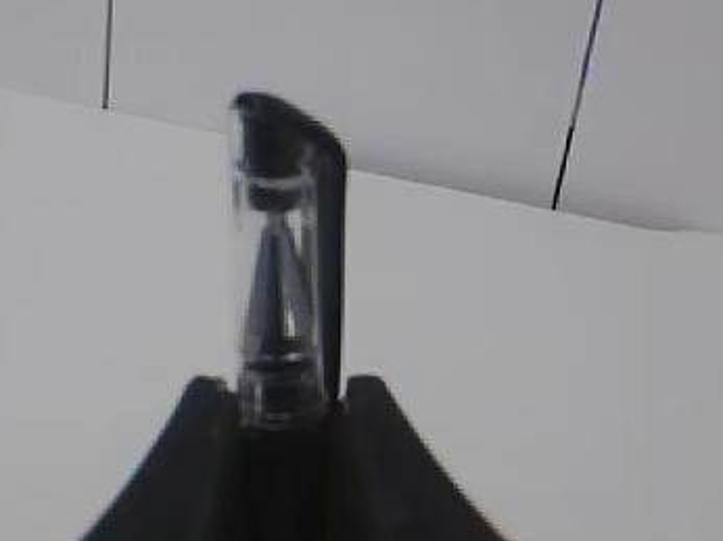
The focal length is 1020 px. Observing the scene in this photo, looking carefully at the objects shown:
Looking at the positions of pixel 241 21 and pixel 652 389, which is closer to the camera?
pixel 652 389

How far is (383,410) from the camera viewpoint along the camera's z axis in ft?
0.353

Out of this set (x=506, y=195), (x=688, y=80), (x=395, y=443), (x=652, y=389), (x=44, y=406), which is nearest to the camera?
(x=395, y=443)

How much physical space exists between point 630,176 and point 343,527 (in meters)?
0.735

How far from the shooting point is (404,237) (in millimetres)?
718

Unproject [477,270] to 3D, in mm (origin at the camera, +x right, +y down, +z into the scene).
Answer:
(76, 0, 682)

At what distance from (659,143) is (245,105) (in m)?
0.720

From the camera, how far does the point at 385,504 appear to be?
0.090 metres

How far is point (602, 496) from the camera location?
479 millimetres

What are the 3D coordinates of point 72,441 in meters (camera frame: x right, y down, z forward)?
(-0.130, 0.077, 0.461)

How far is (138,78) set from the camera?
875 mm

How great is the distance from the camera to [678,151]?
30.76 inches

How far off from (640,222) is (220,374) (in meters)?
0.415

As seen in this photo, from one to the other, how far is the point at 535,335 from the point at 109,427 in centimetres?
25.9

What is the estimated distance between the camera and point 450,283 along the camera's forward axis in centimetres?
66.1

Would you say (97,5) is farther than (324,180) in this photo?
Yes

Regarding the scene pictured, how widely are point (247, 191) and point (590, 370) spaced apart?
1.620 ft

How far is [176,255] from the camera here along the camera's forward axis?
64.6cm

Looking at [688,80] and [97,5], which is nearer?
[688,80]

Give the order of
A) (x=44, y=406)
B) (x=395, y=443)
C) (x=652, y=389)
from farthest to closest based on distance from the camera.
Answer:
(x=652, y=389)
(x=44, y=406)
(x=395, y=443)

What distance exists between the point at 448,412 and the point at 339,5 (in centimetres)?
39.8

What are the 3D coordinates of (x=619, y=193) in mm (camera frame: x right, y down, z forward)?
(198, -60, 807)

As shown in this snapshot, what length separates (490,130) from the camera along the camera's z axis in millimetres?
813
